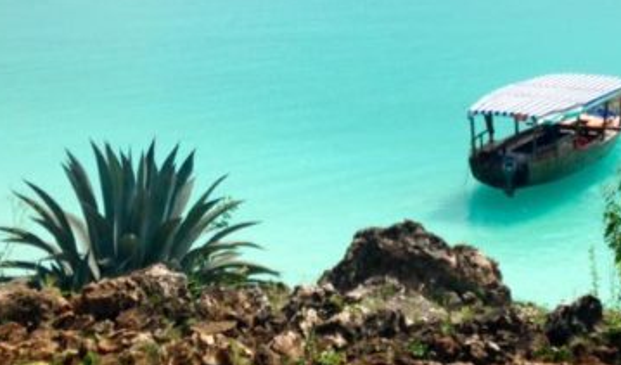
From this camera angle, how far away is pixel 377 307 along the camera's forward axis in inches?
292

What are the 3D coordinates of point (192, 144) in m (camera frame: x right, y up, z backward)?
(-3.08, 1.02, -29.52)

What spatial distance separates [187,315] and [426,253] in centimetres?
242

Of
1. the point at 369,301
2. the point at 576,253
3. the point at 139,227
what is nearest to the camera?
the point at 369,301

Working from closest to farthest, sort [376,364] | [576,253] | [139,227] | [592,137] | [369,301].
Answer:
1. [376,364]
2. [369,301]
3. [139,227]
4. [576,253]
5. [592,137]

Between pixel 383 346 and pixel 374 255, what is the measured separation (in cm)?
270

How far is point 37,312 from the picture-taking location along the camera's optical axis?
286 inches

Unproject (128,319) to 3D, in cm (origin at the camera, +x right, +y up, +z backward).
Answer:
(-112, -84, -703)

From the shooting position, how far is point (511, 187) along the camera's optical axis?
22.5 metres

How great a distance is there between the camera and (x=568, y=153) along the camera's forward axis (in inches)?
908

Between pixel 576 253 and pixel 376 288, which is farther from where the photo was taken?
pixel 576 253

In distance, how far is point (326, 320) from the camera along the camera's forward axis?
22.7 ft

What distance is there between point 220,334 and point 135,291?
3.08 feet

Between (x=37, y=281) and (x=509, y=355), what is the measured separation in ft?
13.8

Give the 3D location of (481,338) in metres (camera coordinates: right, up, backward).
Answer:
(1.01, -0.92, -6.48)

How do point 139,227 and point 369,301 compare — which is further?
point 139,227

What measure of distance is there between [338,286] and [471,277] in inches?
49.7

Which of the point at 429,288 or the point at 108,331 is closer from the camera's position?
the point at 108,331

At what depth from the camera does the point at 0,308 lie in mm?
7232

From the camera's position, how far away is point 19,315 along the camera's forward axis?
7.24m

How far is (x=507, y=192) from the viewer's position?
22.7 metres

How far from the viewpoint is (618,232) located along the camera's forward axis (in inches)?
364

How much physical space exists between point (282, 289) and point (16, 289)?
77.6 inches
